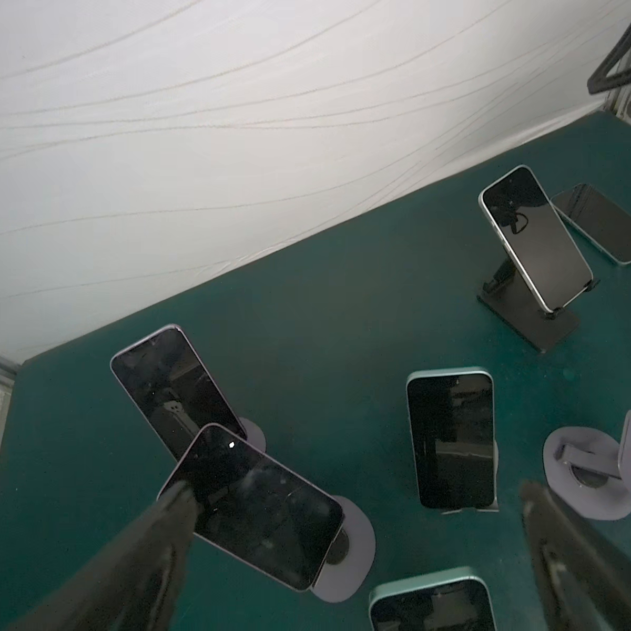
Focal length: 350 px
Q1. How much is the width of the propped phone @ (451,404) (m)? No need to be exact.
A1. 0.07 meters

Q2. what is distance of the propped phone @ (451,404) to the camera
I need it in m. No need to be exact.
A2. 0.30 meters

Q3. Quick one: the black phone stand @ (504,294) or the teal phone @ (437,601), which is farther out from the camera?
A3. the black phone stand

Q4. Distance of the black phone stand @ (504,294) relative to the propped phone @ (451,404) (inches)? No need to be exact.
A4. 10 inches

